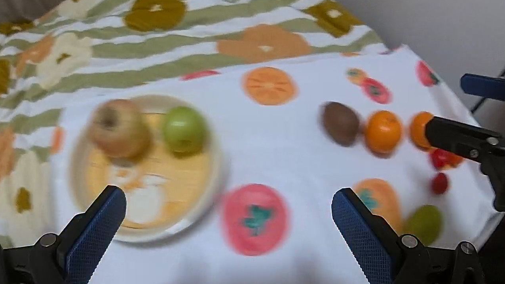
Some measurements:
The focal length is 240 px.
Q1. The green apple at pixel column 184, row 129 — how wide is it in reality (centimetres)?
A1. 5.1 centimetres

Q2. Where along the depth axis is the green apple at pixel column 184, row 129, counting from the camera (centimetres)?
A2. 26.5 centimetres

